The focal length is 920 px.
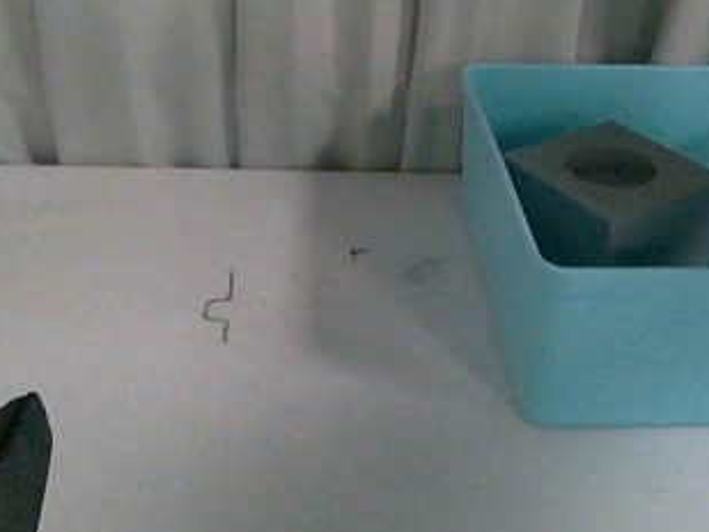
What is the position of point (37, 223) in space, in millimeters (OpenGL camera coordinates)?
(-213, 29, -609)

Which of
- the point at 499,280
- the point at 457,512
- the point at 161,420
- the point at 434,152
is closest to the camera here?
the point at 457,512

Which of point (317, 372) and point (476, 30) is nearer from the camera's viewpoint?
point (317, 372)

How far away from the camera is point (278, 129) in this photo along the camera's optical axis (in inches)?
26.00

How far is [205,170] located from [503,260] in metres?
0.27

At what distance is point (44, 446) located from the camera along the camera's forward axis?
0.335ft

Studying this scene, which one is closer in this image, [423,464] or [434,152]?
[423,464]

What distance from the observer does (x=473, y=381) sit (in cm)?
50.2

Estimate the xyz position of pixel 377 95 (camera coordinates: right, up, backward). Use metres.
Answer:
(0.016, 0.121, -0.643)

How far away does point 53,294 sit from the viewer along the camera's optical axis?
21.64 inches

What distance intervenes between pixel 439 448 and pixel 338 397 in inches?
2.39

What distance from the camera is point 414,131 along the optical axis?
2.166ft

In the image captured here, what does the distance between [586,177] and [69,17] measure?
0.34 m

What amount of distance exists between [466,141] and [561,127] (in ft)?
0.26

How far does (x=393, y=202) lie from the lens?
64.7 centimetres

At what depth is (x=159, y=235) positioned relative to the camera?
604 millimetres

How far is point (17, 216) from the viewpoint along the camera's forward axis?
2.019 feet

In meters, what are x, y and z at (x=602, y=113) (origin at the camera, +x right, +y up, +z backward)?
(0.167, 0.104, -0.619)

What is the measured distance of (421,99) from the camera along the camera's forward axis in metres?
0.64

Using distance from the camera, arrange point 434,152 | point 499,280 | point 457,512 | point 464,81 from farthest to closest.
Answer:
point 434,152 > point 464,81 > point 499,280 > point 457,512

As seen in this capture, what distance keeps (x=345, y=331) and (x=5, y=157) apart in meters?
0.30

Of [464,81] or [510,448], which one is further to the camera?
[464,81]

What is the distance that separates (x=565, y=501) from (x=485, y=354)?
10.6 cm
